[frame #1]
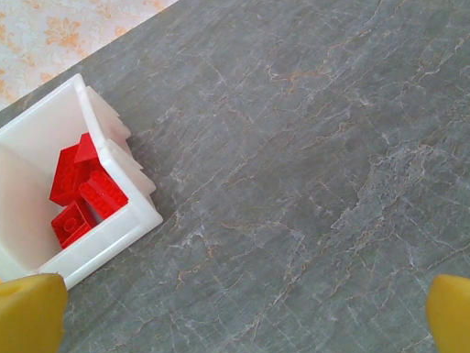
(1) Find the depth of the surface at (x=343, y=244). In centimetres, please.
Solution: 25.7 centimetres
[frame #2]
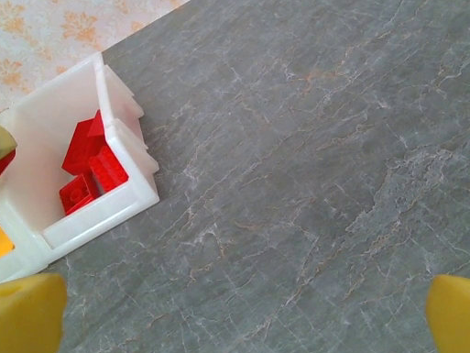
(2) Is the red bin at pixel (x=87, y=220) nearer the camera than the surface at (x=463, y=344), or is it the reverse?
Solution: the surface at (x=463, y=344)
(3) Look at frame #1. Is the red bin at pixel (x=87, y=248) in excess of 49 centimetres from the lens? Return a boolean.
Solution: false
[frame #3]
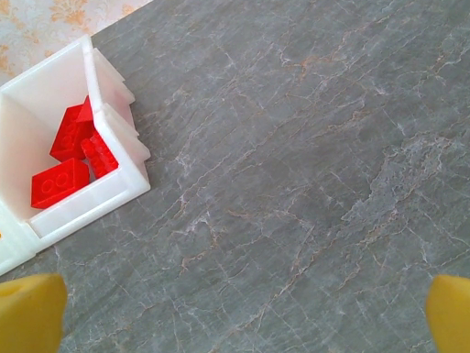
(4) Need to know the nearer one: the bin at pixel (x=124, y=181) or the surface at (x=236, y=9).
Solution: the bin at pixel (x=124, y=181)
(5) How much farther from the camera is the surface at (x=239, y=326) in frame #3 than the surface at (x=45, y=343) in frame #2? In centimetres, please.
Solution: 16.3 centimetres
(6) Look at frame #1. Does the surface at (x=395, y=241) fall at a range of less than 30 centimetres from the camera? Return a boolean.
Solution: true
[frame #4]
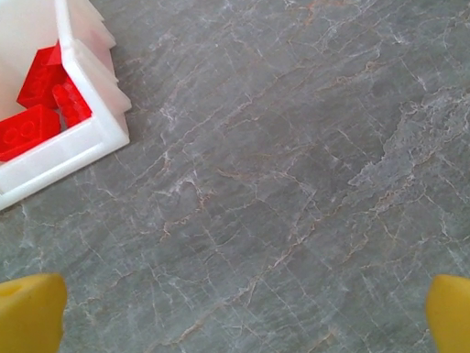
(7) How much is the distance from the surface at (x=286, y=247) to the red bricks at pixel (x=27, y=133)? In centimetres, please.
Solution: 22.0 centimetres
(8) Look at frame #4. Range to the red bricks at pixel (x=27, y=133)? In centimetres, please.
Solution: 28.5 centimetres
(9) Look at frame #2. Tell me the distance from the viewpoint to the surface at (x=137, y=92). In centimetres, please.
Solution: 45.3 centimetres
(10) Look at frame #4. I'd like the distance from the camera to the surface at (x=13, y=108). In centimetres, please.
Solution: 33.6 centimetres
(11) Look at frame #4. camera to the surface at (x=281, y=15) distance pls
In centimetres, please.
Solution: 29.8 centimetres
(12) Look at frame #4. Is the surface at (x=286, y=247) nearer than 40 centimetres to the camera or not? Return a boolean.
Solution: true
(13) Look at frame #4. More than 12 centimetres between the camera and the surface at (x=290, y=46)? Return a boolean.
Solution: true
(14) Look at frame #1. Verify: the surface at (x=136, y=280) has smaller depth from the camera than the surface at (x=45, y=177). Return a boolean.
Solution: true
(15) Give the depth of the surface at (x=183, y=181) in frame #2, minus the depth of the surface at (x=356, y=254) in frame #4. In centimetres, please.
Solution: 14.4 centimetres
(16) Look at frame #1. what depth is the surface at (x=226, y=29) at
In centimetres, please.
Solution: 43.6 centimetres
